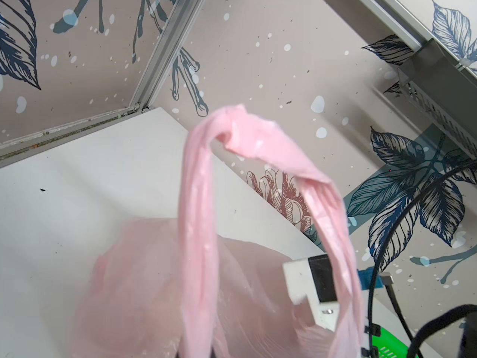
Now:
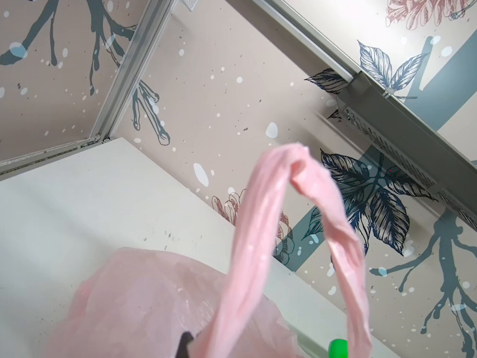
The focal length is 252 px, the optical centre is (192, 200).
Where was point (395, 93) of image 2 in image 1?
[470, 65]
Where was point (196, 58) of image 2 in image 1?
[242, 22]
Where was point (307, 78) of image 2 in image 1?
[365, 46]
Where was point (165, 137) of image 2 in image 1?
[204, 108]
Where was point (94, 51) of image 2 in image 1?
[139, 16]
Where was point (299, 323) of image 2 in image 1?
hidden
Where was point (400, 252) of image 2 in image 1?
[449, 242]
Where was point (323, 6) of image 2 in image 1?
out of view
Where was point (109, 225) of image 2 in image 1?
[150, 194]
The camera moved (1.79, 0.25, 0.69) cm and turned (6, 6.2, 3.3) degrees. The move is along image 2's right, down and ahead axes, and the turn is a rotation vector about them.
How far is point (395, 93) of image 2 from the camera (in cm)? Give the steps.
Match in image 1: (470, 65)
Lens distortion: small, but non-square pixels can throw off triangulation
Estimated depth ~ 53.5 cm
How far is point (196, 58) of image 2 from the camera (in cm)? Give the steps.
Match in image 1: (242, 22)
Lens distortion: small, but non-square pixels can throw off triangulation
Estimated depth ~ 58.3 cm
